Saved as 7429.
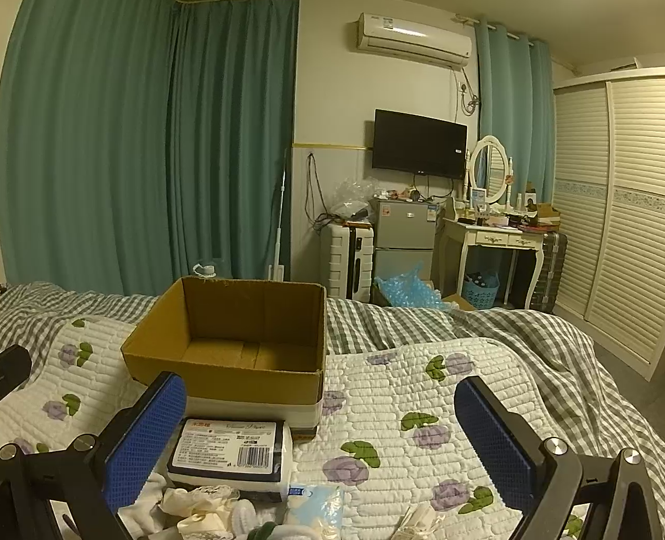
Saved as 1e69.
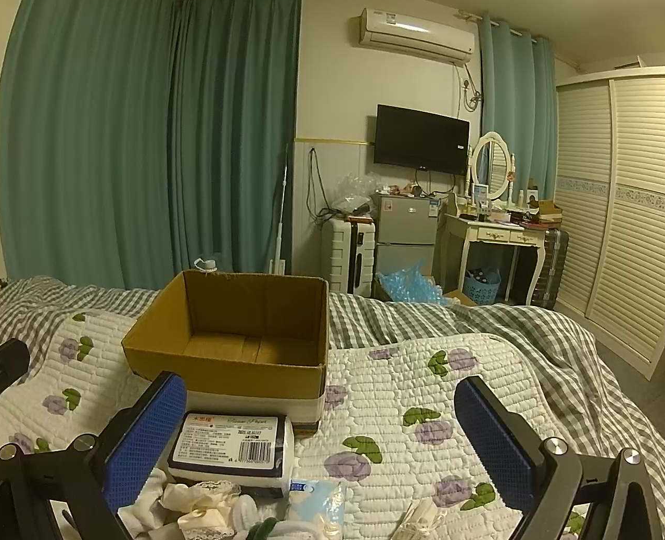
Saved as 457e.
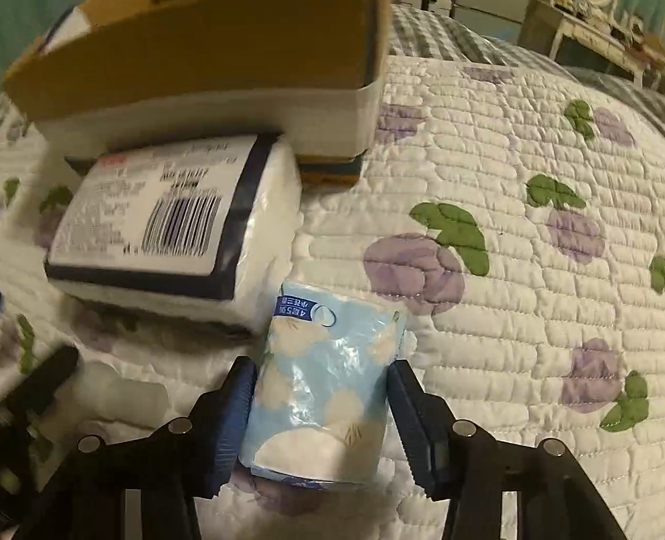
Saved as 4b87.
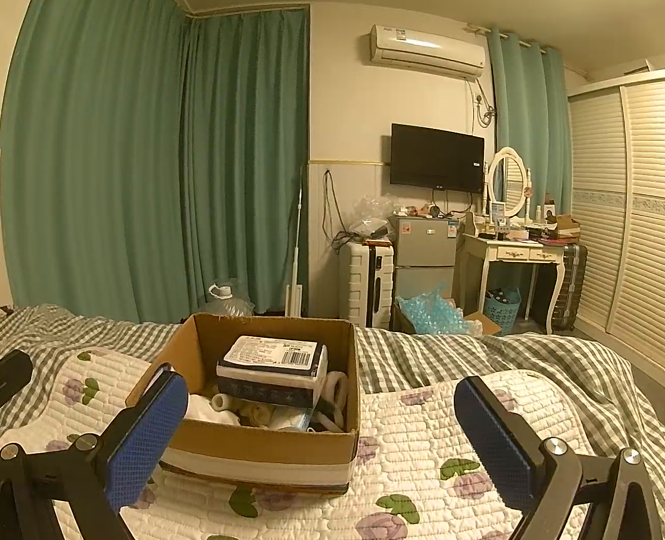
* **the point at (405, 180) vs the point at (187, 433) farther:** the point at (405, 180)
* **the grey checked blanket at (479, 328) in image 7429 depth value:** 20.0 inches
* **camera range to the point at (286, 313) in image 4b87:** 83.8 inches
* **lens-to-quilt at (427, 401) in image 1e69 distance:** 14.7 inches
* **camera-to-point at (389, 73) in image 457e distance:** 8.6 inches
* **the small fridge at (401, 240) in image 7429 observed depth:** 75.7 inches
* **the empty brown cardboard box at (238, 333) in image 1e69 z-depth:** 18.6 inches
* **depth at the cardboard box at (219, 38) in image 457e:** 3.4 inches
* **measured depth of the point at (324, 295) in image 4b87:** 89.0 inches
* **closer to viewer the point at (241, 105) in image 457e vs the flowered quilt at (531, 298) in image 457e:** the point at (241, 105) in image 457e
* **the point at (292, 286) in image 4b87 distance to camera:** 83.9 inches
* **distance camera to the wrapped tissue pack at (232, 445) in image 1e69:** 10.1 inches
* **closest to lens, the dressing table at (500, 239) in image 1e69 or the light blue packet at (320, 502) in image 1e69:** the light blue packet
